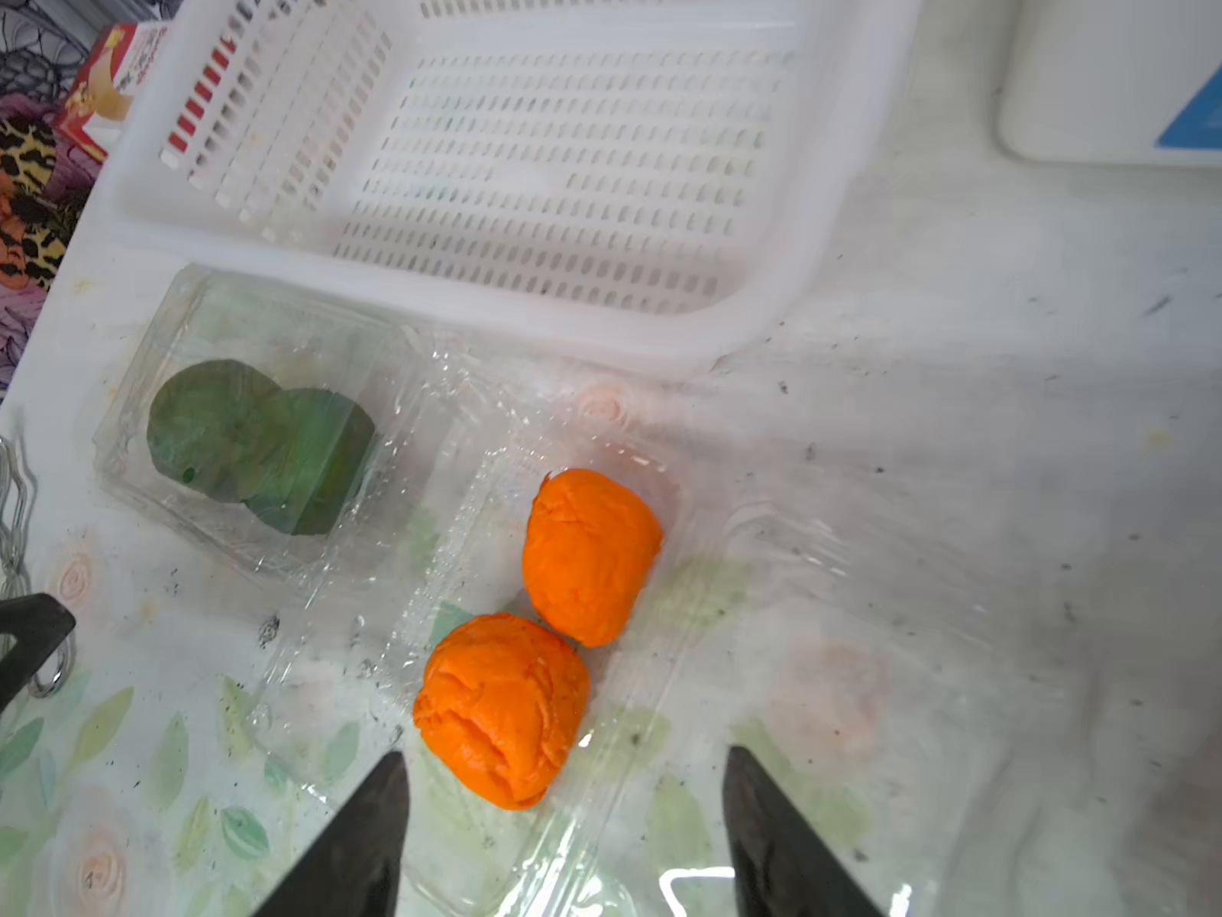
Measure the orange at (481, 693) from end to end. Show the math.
Real size ≈ 6.2 cm
Opposite edges: (428, 662), (570, 746)
Apparent size = sqrt((570 - 428)^2 + (746 - 662)^2) = 165 px
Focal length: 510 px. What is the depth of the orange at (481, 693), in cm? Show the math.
Distance = focal length * real size / apparent size = 510 * 6.2 / 165 = 19.2 cm
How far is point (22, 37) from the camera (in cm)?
47.4
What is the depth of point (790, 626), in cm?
21.0
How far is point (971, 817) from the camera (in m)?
0.18
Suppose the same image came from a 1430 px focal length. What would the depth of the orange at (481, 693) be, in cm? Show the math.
Distance = focal length * real size / apparent size = 1430 * 6.2 / 165 = 53.7 cm
